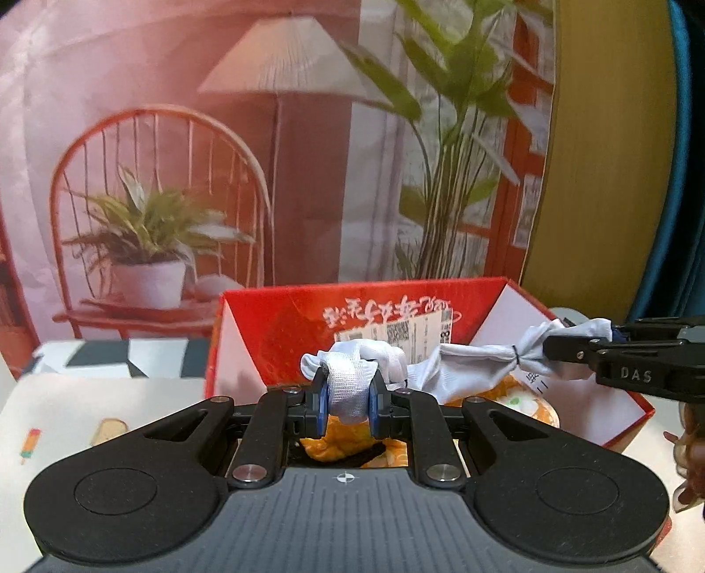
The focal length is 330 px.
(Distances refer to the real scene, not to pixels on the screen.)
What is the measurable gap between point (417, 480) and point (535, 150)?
612 mm

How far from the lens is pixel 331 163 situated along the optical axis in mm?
446

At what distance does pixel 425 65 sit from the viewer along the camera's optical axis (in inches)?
15.28

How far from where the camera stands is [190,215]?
438 mm

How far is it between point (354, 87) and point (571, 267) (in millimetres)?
532

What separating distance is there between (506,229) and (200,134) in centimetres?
53.4

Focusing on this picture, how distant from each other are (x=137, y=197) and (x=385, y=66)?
0.409 meters

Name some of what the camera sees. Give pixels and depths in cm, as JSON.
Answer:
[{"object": "open red box", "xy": [282, 326], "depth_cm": 28.9}]

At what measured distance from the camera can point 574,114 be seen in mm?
425

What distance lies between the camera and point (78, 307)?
0.455m

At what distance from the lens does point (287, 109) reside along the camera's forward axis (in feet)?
1.289

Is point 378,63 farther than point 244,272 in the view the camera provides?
No

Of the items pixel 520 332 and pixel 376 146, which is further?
pixel 376 146

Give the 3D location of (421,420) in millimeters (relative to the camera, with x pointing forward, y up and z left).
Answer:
(83, -34, -21)

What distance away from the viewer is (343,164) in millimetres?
450

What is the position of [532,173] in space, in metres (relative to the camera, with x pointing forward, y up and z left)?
(0.501, 0.224, -0.342)

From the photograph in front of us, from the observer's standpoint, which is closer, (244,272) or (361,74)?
(361,74)

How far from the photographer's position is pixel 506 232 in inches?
21.70
